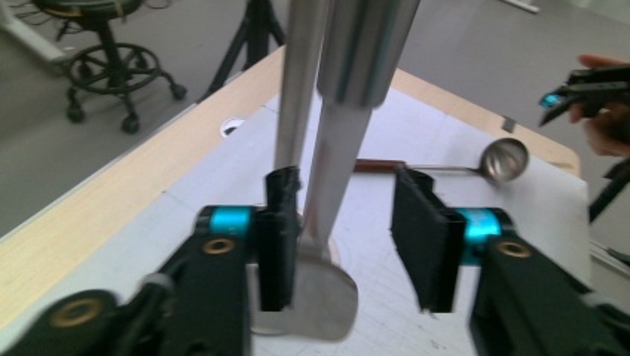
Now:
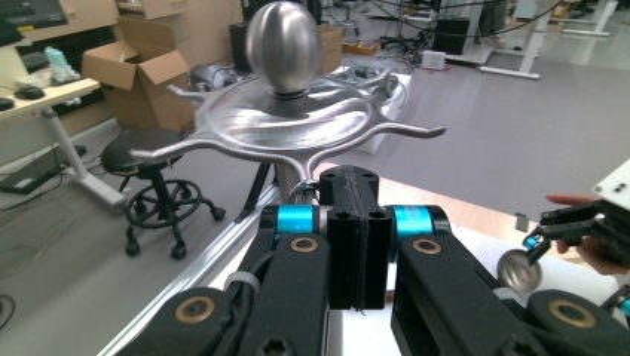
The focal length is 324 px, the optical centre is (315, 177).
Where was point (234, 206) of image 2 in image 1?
[196, 87]
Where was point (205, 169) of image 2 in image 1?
[166, 42]
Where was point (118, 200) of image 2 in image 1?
[56, 58]
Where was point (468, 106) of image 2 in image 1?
[462, 27]
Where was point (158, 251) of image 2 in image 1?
[106, 121]
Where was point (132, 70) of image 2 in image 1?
out of view
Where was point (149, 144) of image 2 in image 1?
out of view
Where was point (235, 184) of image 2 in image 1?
[200, 64]
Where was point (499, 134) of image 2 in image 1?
[486, 61]
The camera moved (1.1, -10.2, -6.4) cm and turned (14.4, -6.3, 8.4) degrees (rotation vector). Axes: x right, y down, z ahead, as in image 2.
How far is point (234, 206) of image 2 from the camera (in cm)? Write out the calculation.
Same point in image 1: (196, 87)
Lens distortion: small
Without the rotation = (196, 87) rotated by (-14.4, 6.3, -8.4) degrees = (233, 186)
Shift in y = 186 - 206 = -20 px
Pixels from centre = 186 - 177 = 9 px
Depth = (focal length · move down - pixels from centre · move ahead) / shift = (324 · (-10.2) - 9 · (-6.4)) / (-20) = (-3304.8 - (-57.6)) / (-20) = -3247.2 / (-20) = 162.4 cm
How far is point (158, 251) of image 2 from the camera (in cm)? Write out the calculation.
Same point in image 1: (106, 121)
Lens distortion: small
Without the rotation = (106, 121) rotated by (-14.4, 6.3, -8.4) degrees = (154, 230)
Shift in y = 230 - 251 = -21 px
Pixels from centre = 230 - 177 = 53 px
Depth = (focal length · move down - pixels from centre · move ahead) / shift = (324 · (-10.2) - 53 · (-6.4)) / (-21) = (-3304.8 - (-339.2)) / (-21) = -2965.6 / (-21) = 141.2 cm
